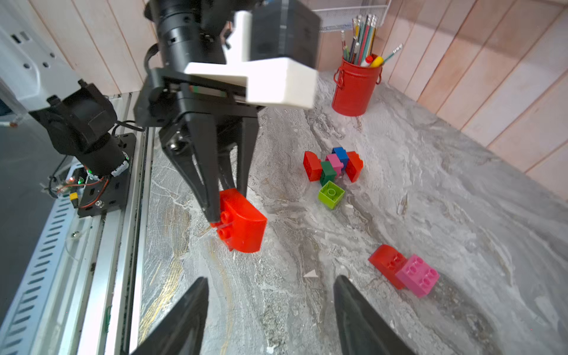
**Question:** the depth at the red square lego brick at (387, 259) in millimeters?
**Answer:** About 268 millimeters

**Question:** distance gripper fingertips→the pink brick at (417, 275) in millimeters?
**Answer:** About 232 millimeters

**Question:** From the wrist camera, does the red square lego brick at (387, 259) show up left or right of the gripper?
**Answer:** Right

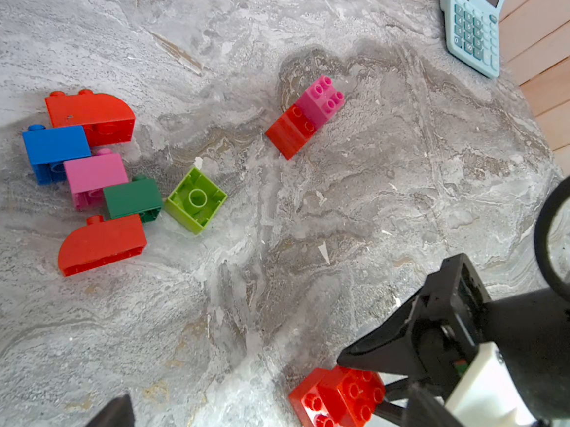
**Question:** the depth at the pink brick at (96, 172) in millimeters?
**Answer:** About 199 millimeters

**Question:** distance gripper fingertips→the blue brick at (53, 146) in millimeters?
**Answer:** About 182 millimeters

**Question:** From the wrist camera, does the pink brick at (96, 172) show up left or right of the gripper?
**Answer:** Left

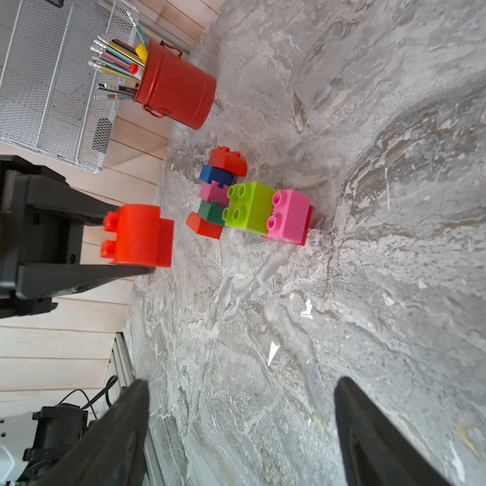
**Question:** the depth at the lime brick at (249, 209) in millimeters?
**Answer:** About 190 millimeters

**Question:** distance gripper fingertips→the blue brick at (212, 174) in millimeters?
**Answer:** About 270 millimeters

**Question:** From the wrist camera, does the pink brick at (287, 228) show up left or right of the gripper?
**Answer:** Right

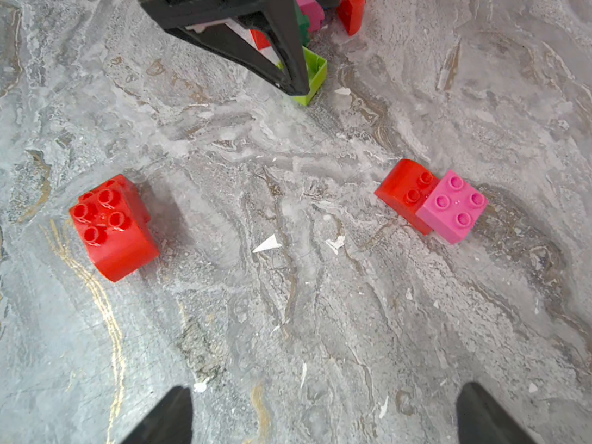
**Question:** the depth at the pink brick at (452, 208) in millimeters?
**Answer:** About 237 millimeters

**Question:** distance gripper fingertips→the red square lego brick at (111, 217) in millimeters?
**Answer:** About 191 millimeters

**Question:** From the wrist camera, does the pink brick at (452, 208) show up left or right of the gripper?
**Answer:** Right

